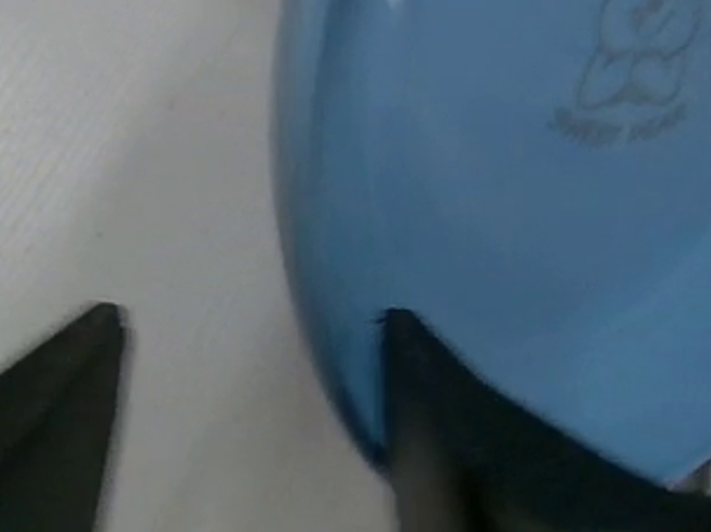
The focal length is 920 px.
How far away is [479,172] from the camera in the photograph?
0.175 meters

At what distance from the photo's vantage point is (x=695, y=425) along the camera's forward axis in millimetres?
216

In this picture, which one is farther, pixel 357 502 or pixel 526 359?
pixel 357 502

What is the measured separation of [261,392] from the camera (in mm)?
404

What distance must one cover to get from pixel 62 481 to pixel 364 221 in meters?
0.069

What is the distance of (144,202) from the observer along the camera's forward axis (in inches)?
15.41

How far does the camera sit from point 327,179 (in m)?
0.144

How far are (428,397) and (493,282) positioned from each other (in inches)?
3.44

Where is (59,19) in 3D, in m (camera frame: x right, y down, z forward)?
(-0.127, -0.106, 0.383)

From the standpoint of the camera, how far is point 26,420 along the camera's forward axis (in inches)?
3.71

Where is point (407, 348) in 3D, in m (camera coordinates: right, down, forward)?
(0.007, 0.011, 0.123)

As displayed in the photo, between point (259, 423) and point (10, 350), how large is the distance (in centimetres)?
11.0

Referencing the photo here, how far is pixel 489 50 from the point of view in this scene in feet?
0.546

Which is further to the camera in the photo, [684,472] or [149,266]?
[149,266]

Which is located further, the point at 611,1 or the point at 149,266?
the point at 149,266

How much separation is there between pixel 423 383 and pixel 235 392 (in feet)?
0.986

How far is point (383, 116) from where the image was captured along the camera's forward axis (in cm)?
15.6

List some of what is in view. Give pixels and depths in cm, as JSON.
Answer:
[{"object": "blue plate", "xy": [674, 5], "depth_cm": 19.0}]
